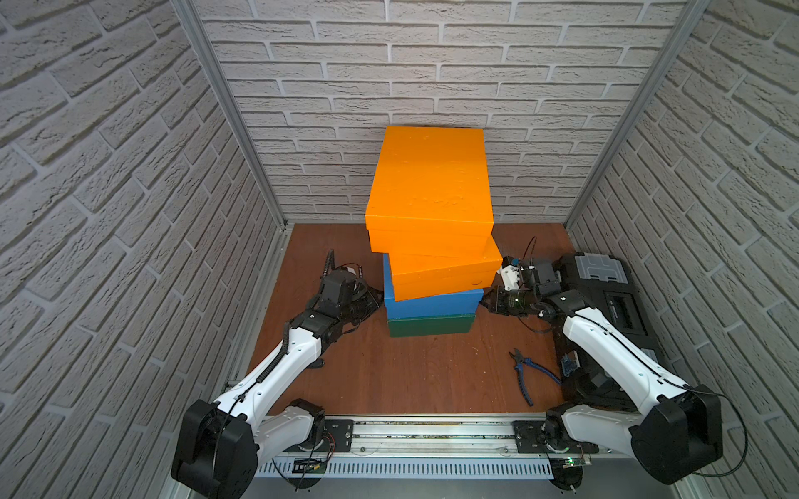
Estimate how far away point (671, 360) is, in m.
0.780
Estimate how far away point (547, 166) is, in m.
1.077
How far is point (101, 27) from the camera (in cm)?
52.4
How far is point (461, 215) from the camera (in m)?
0.588
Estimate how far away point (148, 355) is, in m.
0.637
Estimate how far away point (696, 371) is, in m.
0.712
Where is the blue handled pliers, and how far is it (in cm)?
(520, 360), 87.2 cm
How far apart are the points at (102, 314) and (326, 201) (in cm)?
75.5
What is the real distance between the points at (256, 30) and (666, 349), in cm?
133.9
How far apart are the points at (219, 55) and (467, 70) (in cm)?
66.4
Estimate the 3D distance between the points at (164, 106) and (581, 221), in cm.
134.9
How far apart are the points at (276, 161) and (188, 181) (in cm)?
35.3
